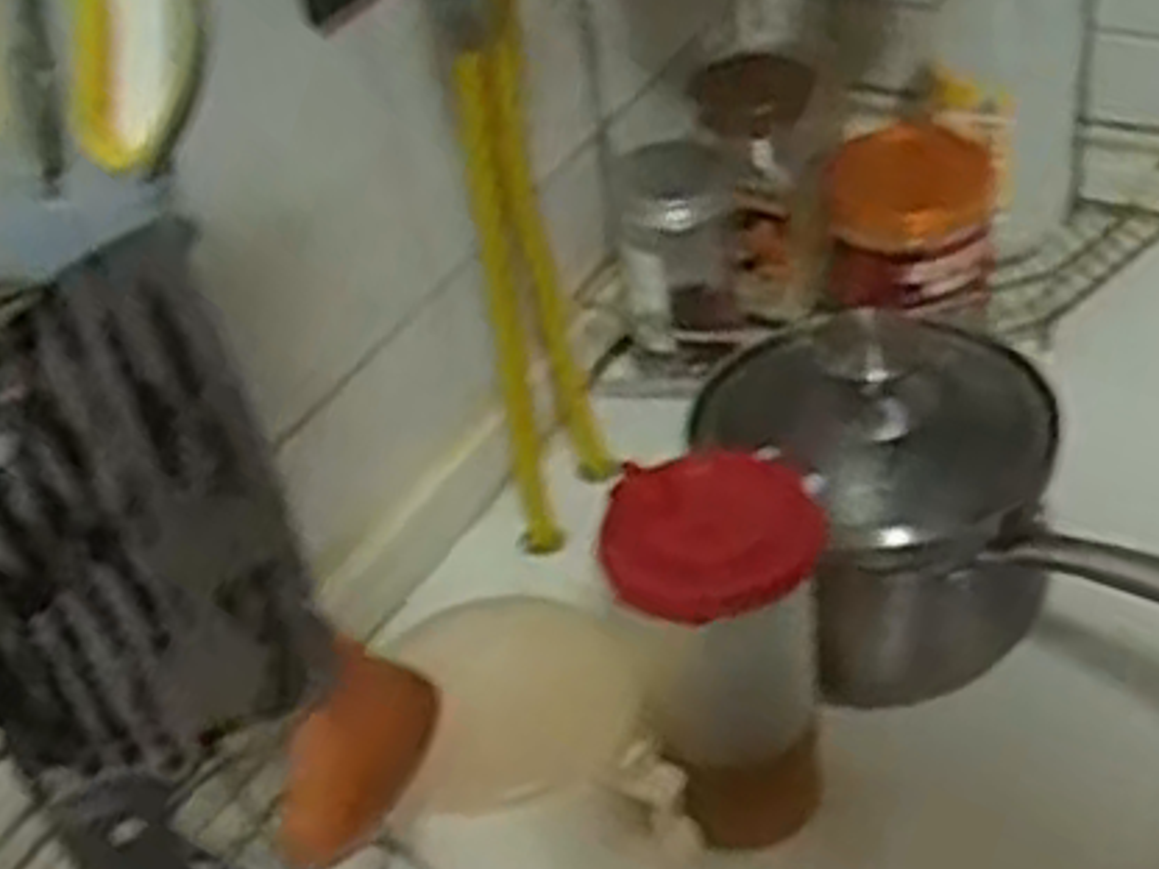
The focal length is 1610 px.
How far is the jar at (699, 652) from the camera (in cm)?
67.6
